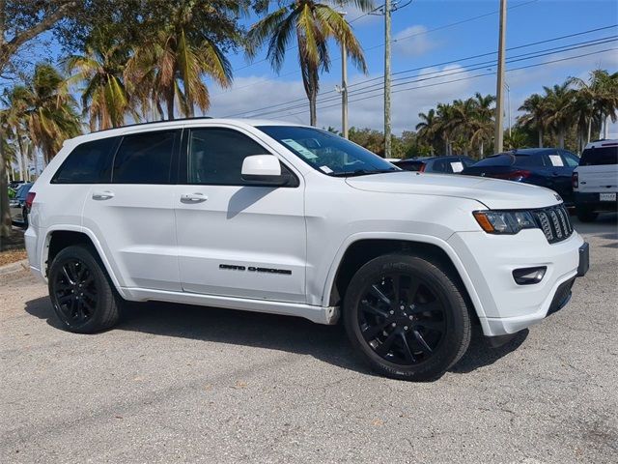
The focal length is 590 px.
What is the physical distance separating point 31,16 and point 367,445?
11.7 metres

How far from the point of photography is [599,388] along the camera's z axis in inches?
148

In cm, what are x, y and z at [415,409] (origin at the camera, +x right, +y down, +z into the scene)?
(65, 107, 359)

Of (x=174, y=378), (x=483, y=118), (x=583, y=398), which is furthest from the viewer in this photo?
(x=483, y=118)

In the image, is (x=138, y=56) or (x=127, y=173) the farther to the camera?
(x=138, y=56)

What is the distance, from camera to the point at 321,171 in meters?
4.34

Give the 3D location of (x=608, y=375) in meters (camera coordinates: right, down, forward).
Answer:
(2.00, 0.96, 3.95)

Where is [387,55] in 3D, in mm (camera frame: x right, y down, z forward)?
(2886, -6462, 21734)

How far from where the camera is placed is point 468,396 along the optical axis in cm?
373

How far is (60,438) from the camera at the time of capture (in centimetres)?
344

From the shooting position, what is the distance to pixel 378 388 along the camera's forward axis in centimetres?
393

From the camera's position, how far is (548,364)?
4.20m

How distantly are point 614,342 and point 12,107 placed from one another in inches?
1601

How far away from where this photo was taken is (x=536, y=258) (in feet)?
12.2

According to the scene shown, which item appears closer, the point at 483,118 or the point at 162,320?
the point at 162,320

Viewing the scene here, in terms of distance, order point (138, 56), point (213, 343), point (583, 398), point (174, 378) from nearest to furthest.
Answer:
point (583, 398) < point (174, 378) < point (213, 343) < point (138, 56)

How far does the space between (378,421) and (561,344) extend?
1953 millimetres

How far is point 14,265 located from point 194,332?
5941 millimetres

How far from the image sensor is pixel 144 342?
204 inches

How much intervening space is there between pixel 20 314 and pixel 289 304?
147 inches

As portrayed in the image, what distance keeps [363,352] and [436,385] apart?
54 centimetres

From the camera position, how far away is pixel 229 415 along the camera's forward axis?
3619 millimetres

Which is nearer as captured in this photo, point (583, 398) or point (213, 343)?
point (583, 398)
